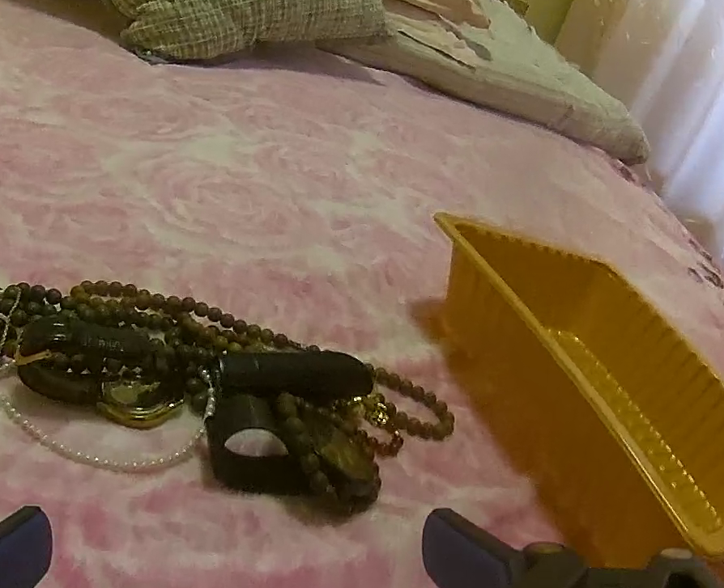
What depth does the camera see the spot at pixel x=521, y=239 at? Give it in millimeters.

I'd say 425 mm.

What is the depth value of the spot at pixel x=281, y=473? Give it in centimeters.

About 22.4 cm from the camera.

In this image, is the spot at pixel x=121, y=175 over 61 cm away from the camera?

No

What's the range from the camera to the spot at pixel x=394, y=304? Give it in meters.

Estimated at 0.404 m.

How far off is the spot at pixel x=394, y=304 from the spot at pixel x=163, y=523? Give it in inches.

That's roughly 9.4 in.

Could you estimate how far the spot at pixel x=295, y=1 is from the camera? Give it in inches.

The depth is 27.7 in.

